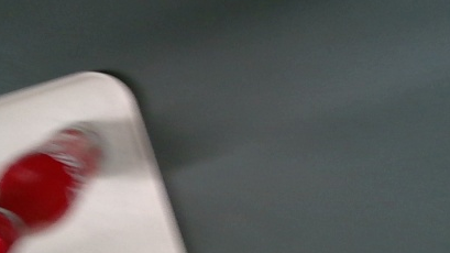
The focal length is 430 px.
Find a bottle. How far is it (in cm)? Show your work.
Position in the image: (36, 188)
Opposite edges: (3, 171), (43, 227)
Apparent size = sqrt((43 - 3)^2 + (227 - 171)^2) = 69 px
Actual size ≈ 3.9 cm
Depth = focal length * actual size / apparent size = 430 * 3.9 / 69 = 24.3 cm
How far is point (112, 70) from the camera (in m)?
0.35
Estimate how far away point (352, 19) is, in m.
0.35
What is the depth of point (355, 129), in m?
0.37
